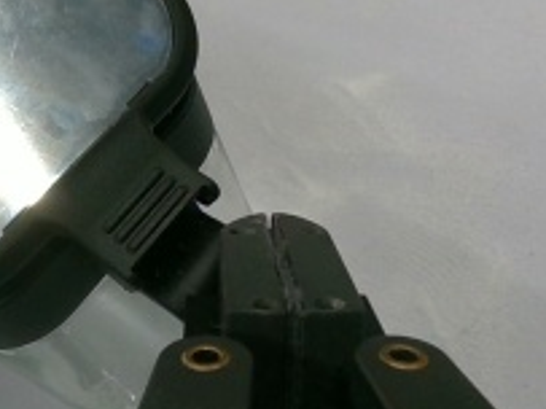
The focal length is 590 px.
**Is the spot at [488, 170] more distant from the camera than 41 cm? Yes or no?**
No.

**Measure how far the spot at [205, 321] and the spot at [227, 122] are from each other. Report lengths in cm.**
Around 15.7 cm.

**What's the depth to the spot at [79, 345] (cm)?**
Around 18.6 cm.

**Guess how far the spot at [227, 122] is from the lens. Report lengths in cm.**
Around 23.2 cm.

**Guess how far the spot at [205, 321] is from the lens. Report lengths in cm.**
Around 8.4 cm.

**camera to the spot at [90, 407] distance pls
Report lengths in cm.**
Around 17.2 cm.

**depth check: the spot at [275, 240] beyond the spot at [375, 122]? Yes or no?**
No.

